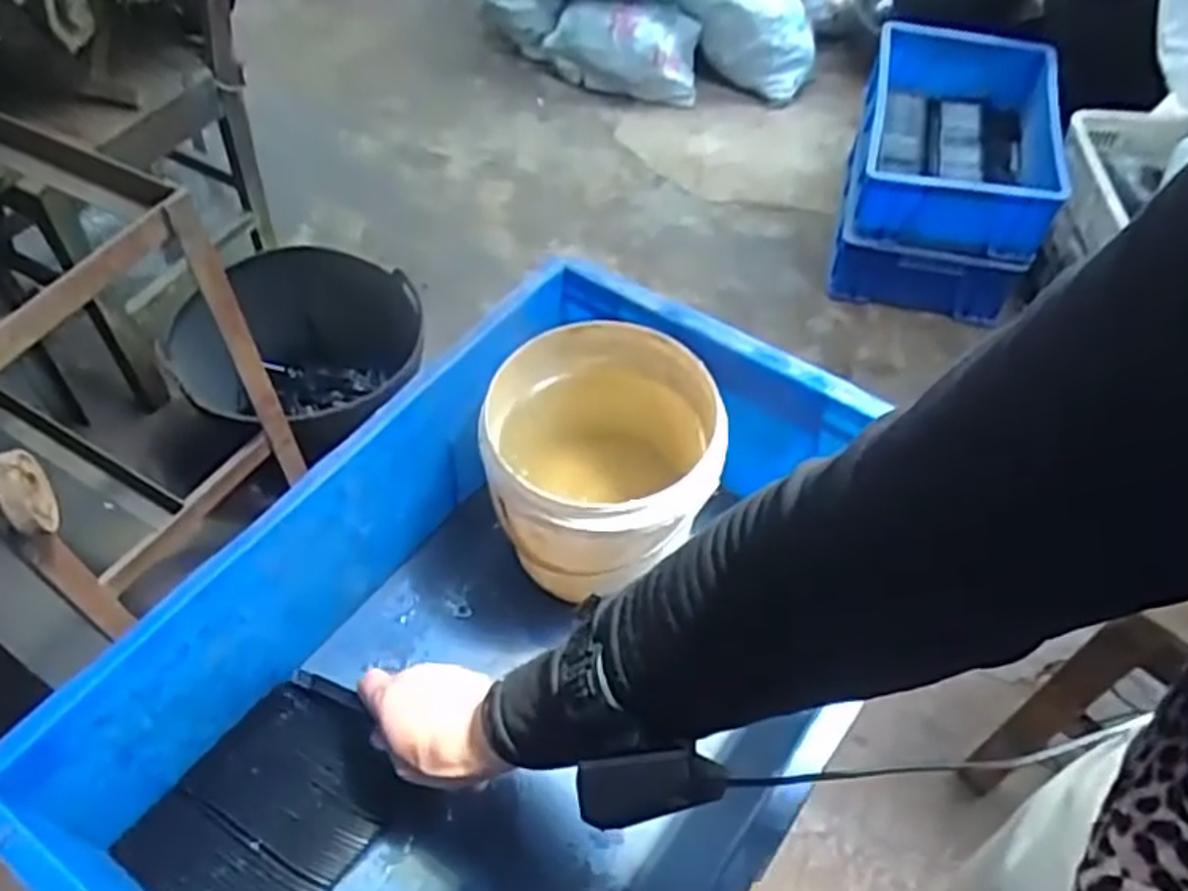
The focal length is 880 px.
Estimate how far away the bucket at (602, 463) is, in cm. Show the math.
Opposite edges: (583, 321), (583, 605)
Actual size ≈ 20.0 cm
Size in pixels = 605 - 321 = 284 px
Depth = focal length · actual size / size in pixels = 880 · 20.0 / 284 = 62.0 cm
